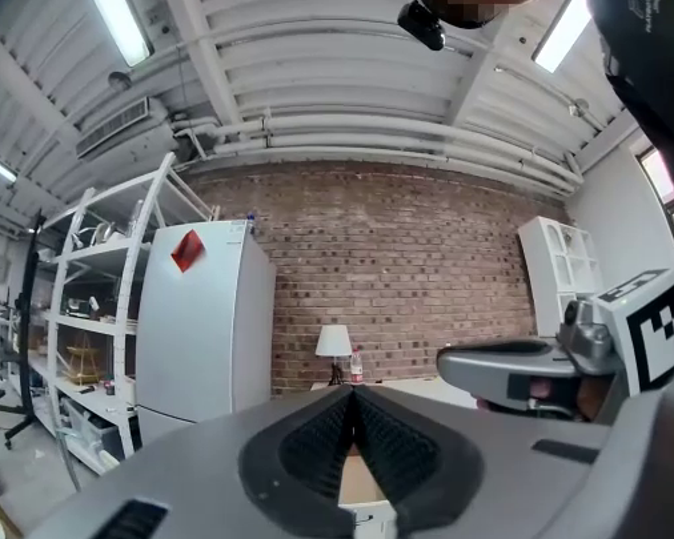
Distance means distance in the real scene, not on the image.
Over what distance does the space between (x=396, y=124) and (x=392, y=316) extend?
1.388 m

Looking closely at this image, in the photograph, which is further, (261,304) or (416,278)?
(416,278)

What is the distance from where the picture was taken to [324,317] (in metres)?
1.283

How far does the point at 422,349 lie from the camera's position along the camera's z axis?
1.215m

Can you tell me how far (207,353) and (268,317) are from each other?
0.488 meters

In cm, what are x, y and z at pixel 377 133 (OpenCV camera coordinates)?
(32.8, -114.7, 151.8)

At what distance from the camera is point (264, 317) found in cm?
106.0

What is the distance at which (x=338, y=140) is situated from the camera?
4.775ft

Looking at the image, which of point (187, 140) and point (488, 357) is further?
point (187, 140)

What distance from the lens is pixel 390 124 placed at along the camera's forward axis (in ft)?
4.248

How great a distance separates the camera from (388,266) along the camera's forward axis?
1392mm

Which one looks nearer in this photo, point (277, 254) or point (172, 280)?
point (172, 280)

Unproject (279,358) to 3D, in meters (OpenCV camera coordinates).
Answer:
(-0.378, 0.570, 1.197)

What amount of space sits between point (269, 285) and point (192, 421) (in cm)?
79.4

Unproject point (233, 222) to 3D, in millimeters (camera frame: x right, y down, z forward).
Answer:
(-443, -205, 815)

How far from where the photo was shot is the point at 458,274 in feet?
4.518

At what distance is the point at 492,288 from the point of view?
4.416 feet

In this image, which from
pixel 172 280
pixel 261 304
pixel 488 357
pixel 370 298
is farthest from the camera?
pixel 370 298

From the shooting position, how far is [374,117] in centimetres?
129.2

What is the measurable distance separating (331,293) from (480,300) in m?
1.131

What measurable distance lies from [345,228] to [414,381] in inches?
45.51

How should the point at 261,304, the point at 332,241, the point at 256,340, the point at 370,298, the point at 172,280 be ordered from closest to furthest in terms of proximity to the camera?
the point at 172,280
the point at 256,340
the point at 261,304
the point at 370,298
the point at 332,241

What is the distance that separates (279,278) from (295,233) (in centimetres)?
35.7
